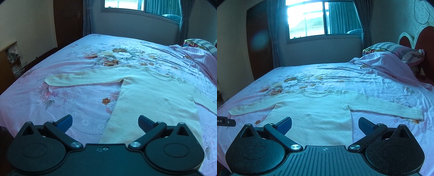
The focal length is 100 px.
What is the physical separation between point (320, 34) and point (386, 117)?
1.998m

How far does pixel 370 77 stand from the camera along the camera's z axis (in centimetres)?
76.1

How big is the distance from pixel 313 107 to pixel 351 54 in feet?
5.776

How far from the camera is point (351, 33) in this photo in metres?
1.884

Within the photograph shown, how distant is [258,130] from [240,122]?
1.621ft

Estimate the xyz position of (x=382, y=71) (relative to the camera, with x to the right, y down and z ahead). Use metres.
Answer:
(0.499, -0.194, 0.771)

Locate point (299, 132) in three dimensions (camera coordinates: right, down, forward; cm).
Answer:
(-8.8, 13.6, 33.0)

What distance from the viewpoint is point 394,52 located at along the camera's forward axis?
2.420 feet

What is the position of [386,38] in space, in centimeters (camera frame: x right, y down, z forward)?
(127.6, -114.1, 158.8)

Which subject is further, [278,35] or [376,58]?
[278,35]

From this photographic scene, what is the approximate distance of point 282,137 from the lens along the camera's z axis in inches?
2.64

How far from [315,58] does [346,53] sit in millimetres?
645

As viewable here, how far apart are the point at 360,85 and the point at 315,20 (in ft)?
6.479

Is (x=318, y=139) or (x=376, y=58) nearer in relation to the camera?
(x=318, y=139)

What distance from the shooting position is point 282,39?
1.858m

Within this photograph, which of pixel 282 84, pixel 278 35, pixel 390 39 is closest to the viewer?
pixel 282 84

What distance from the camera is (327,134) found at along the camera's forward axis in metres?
0.319

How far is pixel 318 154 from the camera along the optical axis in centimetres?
5.1

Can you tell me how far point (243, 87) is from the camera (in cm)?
204.2

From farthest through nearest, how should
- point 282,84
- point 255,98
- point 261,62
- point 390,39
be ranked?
1. point 261,62
2. point 390,39
3. point 282,84
4. point 255,98

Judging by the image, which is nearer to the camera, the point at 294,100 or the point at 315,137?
the point at 315,137

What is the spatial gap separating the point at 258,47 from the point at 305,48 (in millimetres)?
1263

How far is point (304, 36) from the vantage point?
1.973m
